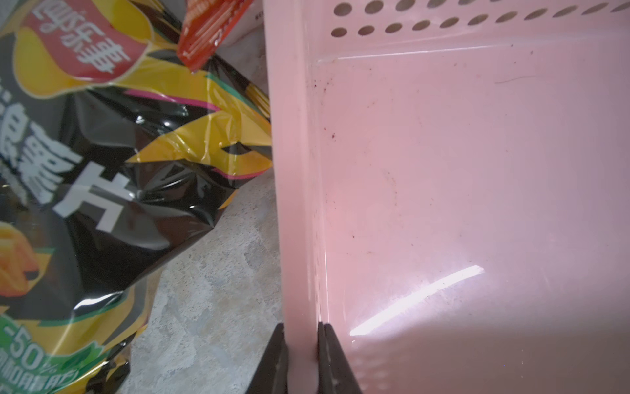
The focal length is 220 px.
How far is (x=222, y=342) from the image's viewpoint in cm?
16.8

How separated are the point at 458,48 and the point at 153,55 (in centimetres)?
15.9

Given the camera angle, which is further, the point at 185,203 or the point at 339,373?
the point at 185,203

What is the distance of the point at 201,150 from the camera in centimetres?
9.6

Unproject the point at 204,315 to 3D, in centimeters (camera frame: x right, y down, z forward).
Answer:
(-7.7, 7.9, 16.7)

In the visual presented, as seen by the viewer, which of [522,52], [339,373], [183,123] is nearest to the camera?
[339,373]

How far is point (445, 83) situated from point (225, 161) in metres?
0.135

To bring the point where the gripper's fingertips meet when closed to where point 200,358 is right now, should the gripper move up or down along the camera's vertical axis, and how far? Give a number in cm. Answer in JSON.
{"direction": "down", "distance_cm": 6.1}

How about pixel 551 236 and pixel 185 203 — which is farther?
pixel 551 236

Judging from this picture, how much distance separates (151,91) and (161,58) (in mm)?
12

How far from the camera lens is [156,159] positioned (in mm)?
88

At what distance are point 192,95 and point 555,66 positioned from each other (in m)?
0.201

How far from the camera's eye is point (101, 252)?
89 mm

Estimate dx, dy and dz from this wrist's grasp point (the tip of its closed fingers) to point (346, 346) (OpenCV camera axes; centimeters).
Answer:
(2.7, 4.1, 5.5)

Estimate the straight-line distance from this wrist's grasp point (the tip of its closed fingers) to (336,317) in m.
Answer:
0.064

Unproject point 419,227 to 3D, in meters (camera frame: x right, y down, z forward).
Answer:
(0.072, 0.014, 0.142)

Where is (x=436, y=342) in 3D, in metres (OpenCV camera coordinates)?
(0.088, 0.088, 0.149)

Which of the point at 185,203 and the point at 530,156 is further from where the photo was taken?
the point at 530,156

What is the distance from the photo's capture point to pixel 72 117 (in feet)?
0.246

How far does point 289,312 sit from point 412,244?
0.104 metres

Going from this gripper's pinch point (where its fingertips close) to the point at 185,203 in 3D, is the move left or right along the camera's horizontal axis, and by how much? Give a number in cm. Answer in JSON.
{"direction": "left", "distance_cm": 5.5}

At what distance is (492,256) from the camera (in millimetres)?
142

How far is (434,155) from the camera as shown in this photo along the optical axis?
138 millimetres

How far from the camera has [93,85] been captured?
7.5cm

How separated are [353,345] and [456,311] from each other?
0.072 meters

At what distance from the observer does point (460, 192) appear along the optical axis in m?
0.139

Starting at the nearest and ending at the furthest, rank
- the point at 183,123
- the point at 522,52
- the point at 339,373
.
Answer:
the point at 339,373, the point at 183,123, the point at 522,52
